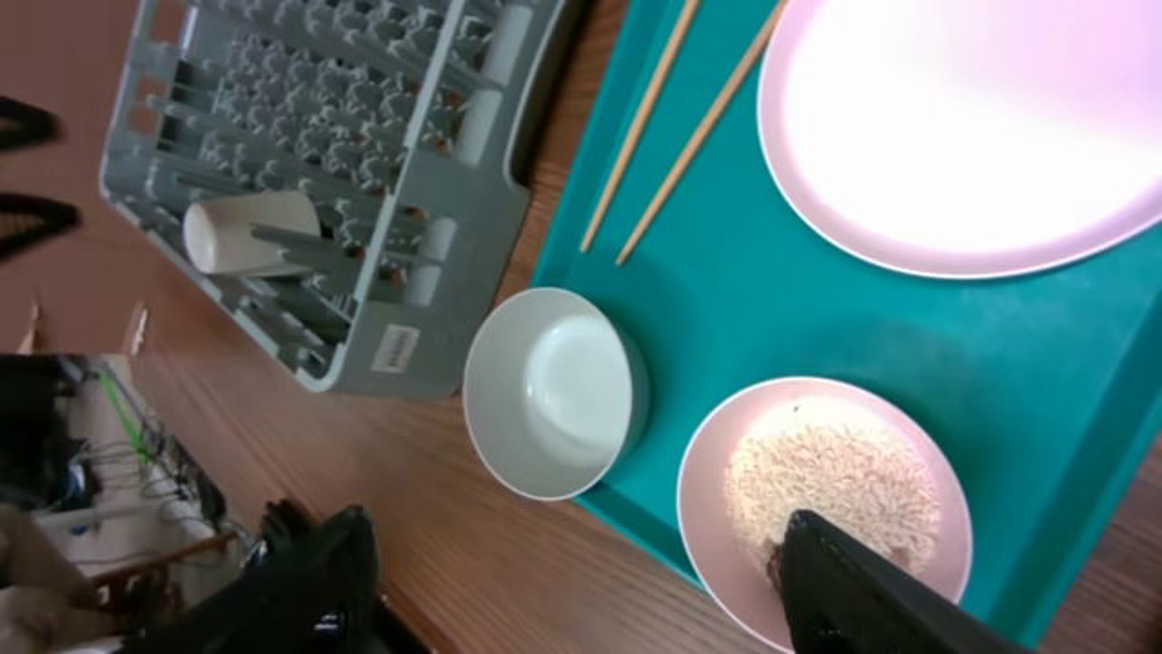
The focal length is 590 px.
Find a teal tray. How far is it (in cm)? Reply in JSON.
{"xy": [1014, 360], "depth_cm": 25.1}
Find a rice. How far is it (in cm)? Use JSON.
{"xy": [821, 460], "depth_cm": 28.5}
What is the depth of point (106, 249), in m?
0.714
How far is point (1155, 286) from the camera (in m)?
0.228
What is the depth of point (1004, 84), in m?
0.257
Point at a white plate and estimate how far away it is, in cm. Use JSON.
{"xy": [963, 115], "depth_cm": 26.5}
